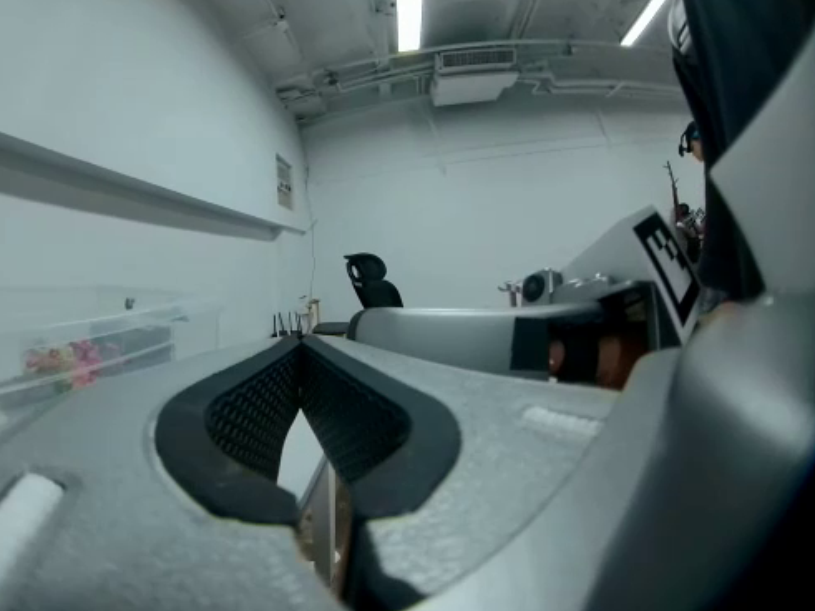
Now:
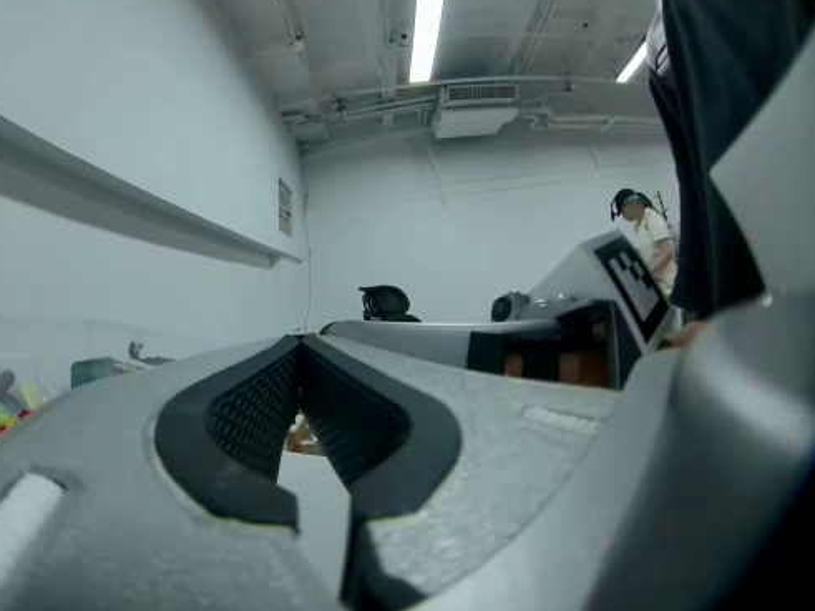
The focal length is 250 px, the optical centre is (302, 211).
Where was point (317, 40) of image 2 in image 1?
[303, 17]
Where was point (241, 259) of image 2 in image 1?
[242, 234]
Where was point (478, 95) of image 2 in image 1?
[474, 60]
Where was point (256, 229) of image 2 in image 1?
[255, 206]
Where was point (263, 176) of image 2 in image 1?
[259, 154]
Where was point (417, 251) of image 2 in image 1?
[417, 219]
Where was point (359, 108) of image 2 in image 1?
[353, 80]
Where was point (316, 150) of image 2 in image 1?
[314, 123]
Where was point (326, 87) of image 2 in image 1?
[317, 61]
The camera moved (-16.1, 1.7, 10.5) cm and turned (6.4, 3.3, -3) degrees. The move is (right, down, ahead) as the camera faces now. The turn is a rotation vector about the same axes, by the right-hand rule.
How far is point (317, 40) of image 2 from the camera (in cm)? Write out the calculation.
Match in image 1: (303, 17)
Lens distortion: too large to triangulate
Depth by eye ≈ 214.8 cm
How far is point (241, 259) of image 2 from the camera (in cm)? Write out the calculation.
Match in image 1: (242, 234)
Lens distortion: small
With the camera's turn undone = (242, 234) rotated by (-6.4, -3.3, 3) degrees = (224, 259)
Disparity in x = 224 - 241 = -17 px
Pixels from centre = 224 - 302 = -78 px
Depth = (focal length × move right - pixels from centre × move ahead) / disparity = (250 × (-16.1) - (-78) × 10.5) / (-17) = (-4025 - (-819)) / (-17) = -3206 / (-17) = 188.6 cm
